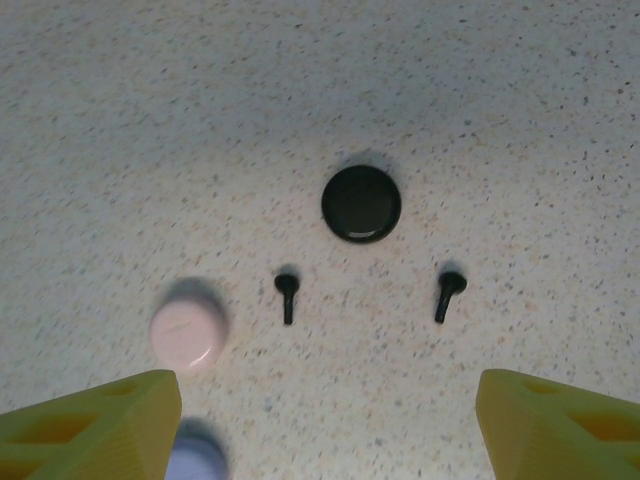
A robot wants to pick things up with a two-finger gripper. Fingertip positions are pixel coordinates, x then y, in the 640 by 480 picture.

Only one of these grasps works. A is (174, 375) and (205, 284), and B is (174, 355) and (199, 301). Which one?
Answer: A

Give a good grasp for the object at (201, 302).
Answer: [[183, 281], [206, 386]]

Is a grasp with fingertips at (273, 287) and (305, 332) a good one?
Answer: No

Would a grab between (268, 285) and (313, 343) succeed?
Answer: No

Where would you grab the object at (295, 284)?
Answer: [[245, 299], [331, 294]]

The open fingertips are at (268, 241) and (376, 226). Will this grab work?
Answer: No

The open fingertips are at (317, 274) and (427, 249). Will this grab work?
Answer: No

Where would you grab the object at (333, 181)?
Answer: [[307, 217], [415, 195]]

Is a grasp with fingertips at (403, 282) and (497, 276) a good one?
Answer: Yes

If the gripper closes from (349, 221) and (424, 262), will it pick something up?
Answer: No

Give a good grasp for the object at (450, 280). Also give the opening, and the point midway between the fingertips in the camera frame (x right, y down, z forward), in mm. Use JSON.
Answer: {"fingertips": [[403, 280], [492, 309]], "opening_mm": 55, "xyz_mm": [77, 31, 238]}

